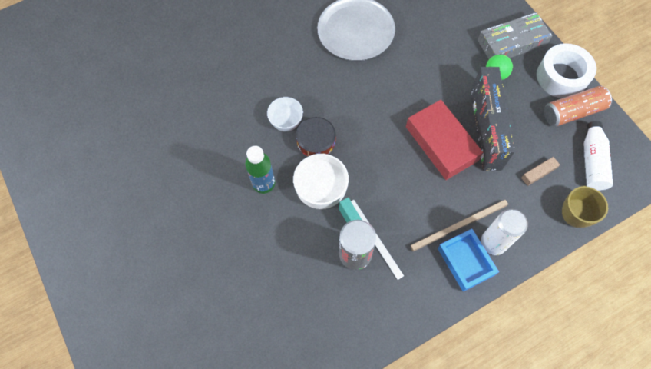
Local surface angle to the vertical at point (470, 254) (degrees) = 90
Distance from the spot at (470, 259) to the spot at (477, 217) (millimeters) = 88
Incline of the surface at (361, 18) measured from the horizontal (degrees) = 0
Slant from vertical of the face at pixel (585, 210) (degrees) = 90
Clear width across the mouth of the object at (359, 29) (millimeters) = 180
